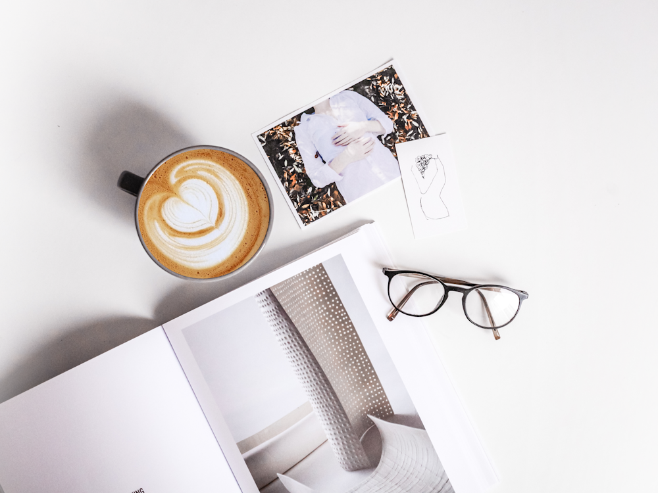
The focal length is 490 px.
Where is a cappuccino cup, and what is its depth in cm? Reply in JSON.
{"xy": [201, 212], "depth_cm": 39.7}
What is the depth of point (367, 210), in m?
0.459
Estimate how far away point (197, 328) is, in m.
0.441
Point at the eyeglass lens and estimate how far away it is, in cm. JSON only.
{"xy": [416, 293], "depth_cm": 46.0}
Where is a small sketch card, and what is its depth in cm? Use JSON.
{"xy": [431, 186], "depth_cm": 46.0}
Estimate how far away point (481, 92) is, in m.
0.463
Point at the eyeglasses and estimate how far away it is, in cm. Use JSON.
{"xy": [437, 292], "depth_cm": 46.0}
